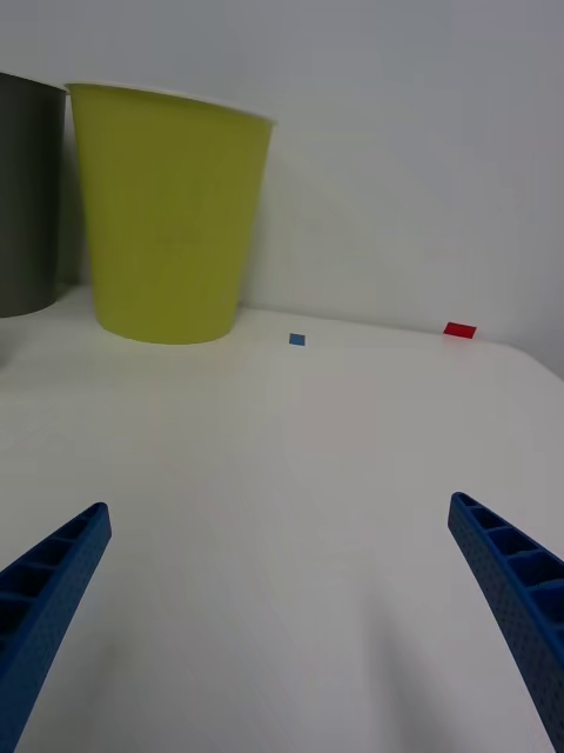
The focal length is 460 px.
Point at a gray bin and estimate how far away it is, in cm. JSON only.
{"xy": [27, 194], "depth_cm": 45.6}
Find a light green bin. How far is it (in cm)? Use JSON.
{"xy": [168, 212], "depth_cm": 42.7}
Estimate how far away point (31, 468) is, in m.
0.281
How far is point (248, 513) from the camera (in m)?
0.274
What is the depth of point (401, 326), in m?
0.672
